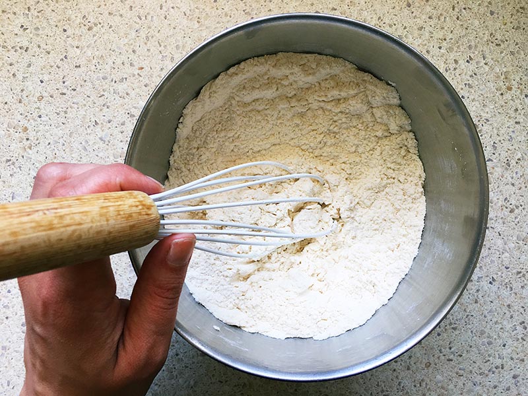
Can you estimate how wide the metal mixing bowl at x=440, y=191 actually is in cm? Digits only.
Answer: 23.1
Can you estimate how wide the bowl rim actually is in cm? Digits only.
Answer: 22.3
